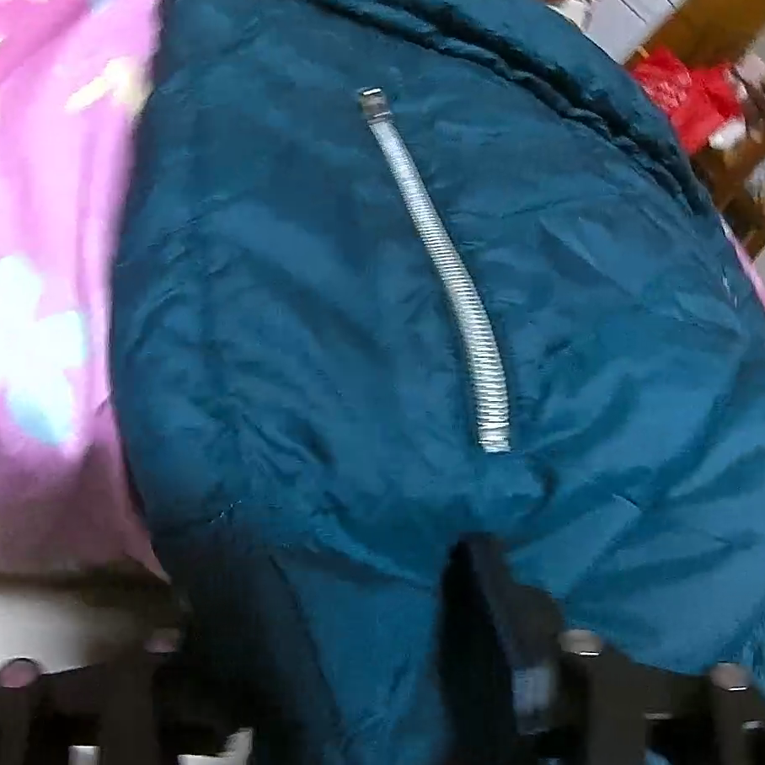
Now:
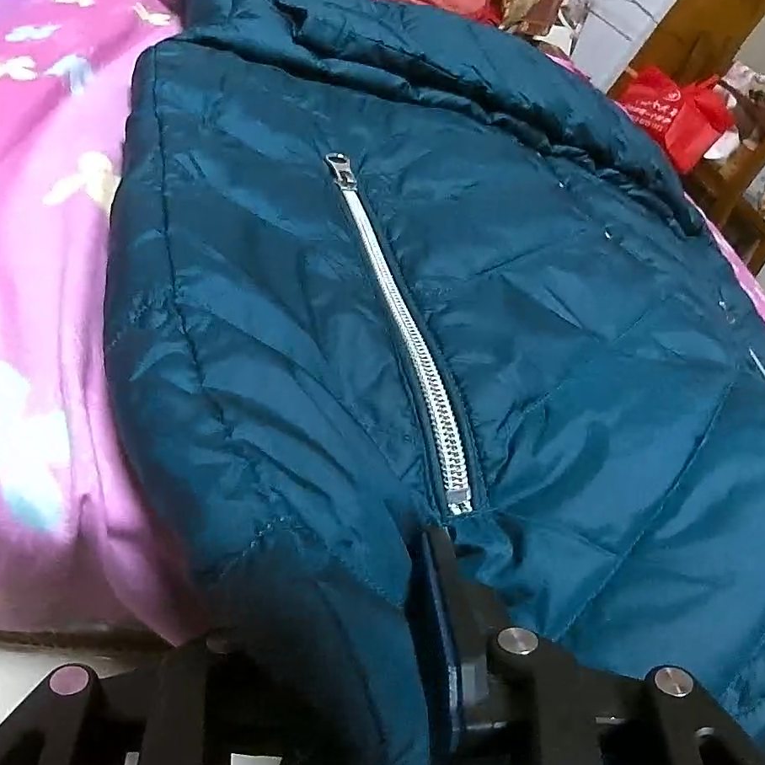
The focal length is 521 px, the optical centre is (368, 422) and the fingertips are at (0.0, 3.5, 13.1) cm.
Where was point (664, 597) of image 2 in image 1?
[682, 551]
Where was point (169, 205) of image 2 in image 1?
[207, 113]
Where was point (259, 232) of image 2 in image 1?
[297, 149]
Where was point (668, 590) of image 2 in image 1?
[686, 544]
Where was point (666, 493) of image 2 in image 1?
[685, 451]
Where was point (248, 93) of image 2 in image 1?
[281, 22]
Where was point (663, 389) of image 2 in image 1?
[686, 349]
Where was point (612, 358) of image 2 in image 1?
[640, 313]
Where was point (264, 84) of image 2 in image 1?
[296, 15]
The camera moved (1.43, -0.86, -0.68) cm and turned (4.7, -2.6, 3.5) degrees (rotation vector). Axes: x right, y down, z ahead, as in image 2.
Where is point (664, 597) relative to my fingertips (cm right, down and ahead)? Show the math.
Same point in image 1: (682, 551)
Lens distortion: too large to triangulate
Estimated depth ~ 11.1 cm
Right of the camera ~ 7.5 cm
Down from the camera ~ 4.4 cm
Offset = (right, down, depth) - fingertips = (7.5, 4.4, 11.1) - (0.0, 3.5, 13.1) = (7.5, 0.9, -2.0) cm
Would closing now pinch that exact spot? no
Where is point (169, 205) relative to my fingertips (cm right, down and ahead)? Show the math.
Same point in image 1: (207, 113)
Lens distortion: too large to triangulate
Estimated depth ~ 13.5 cm
Right of the camera ~ -5.8 cm
Down from the camera ~ -6.4 cm
Offset = (right, down, depth) - fingertips = (-5.8, -6.4, 13.5) - (0.0, 3.5, 13.1) = (-5.8, -9.9, 0.4) cm
Would closing now pinch that exact spot? no
